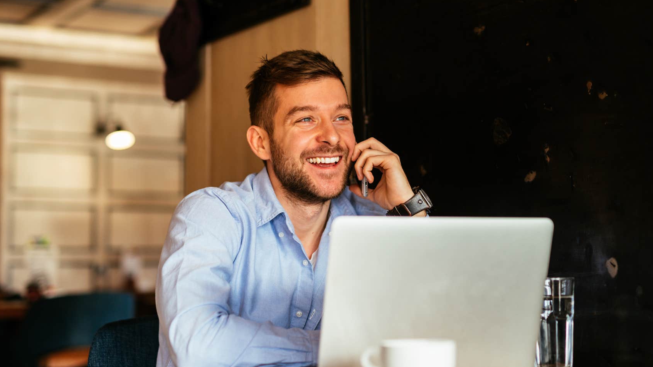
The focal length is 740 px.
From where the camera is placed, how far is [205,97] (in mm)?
3071

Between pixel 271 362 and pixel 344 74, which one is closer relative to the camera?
pixel 271 362

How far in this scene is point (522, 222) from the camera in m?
1.16

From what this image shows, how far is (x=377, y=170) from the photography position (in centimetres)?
226

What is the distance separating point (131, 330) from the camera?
1.79 meters

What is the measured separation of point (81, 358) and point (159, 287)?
6510mm

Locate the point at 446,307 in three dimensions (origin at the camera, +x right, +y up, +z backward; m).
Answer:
(0.18, -0.19, -1.13)

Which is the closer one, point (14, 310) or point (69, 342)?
point (69, 342)

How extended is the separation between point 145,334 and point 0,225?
23.8 feet

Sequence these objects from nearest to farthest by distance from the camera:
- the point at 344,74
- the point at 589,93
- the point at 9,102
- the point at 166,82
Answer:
the point at 589,93 → the point at 344,74 → the point at 166,82 → the point at 9,102

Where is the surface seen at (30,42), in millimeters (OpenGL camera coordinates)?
(-3308, 1575, -8333)

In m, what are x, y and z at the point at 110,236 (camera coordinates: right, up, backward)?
(-2.56, -0.63, -8.82)

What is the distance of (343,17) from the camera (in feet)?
7.98

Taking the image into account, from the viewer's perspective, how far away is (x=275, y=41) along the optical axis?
268 centimetres

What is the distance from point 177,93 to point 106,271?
20.1ft

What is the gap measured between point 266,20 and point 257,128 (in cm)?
77

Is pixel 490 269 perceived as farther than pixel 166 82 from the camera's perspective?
No

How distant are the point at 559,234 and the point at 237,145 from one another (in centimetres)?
143

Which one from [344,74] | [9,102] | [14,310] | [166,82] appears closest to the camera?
[344,74]

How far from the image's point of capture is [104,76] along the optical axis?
8.79m

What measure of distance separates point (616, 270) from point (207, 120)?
187 centimetres

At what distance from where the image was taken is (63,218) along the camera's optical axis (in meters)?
8.61

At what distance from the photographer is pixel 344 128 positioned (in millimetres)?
2013
